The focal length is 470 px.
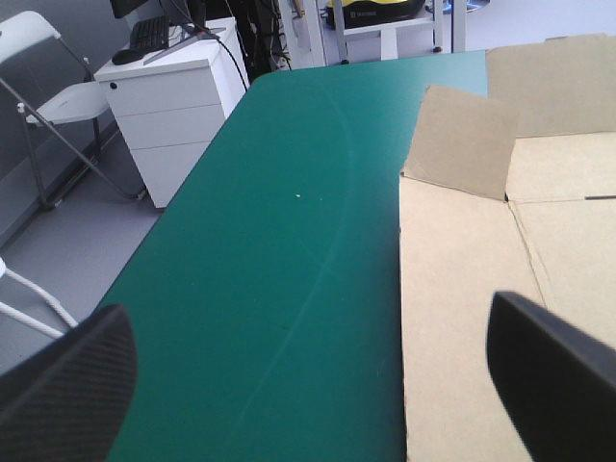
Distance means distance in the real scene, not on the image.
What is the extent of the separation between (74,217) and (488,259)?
6.474 feet

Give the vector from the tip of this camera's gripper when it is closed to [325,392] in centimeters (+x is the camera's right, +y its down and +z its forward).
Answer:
(1.2, 8.8, 18.9)

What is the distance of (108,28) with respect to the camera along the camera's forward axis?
100.80 inches

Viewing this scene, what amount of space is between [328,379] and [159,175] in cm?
161.9

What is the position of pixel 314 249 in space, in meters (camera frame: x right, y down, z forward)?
(0.009, 0.038, 0.419)

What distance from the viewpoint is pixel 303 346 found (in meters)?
0.34

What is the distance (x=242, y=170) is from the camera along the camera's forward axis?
0.55 m

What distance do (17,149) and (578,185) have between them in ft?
7.75

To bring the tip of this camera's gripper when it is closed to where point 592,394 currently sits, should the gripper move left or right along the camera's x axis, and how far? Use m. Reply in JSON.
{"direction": "right", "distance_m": 0.046}

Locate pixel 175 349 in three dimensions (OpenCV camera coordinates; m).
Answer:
(-0.096, 0.107, 0.359)

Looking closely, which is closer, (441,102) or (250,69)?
(441,102)

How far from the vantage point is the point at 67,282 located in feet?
5.50

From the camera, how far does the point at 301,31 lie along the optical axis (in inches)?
76.79

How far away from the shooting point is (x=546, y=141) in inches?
18.93

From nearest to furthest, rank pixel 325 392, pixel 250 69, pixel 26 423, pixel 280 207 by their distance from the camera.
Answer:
pixel 26 423 → pixel 325 392 → pixel 280 207 → pixel 250 69

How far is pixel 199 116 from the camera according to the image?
64.11 inches

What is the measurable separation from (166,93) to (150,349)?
136.0 centimetres

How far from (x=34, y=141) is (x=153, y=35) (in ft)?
3.14

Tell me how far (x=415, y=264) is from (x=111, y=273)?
1511 mm

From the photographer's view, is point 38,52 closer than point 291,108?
No

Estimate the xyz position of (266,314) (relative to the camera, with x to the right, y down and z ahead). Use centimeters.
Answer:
(-3.0, 8.3, 37.0)

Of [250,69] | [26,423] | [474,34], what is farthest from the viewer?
[474,34]

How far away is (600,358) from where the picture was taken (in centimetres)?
8.4

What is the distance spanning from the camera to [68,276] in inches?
66.86

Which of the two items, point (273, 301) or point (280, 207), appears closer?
point (273, 301)

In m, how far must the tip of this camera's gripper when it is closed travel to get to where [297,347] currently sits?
0.23

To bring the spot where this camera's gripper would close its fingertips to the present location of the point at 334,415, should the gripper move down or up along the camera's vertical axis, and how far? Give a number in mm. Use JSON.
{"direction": "down", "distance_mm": 97}
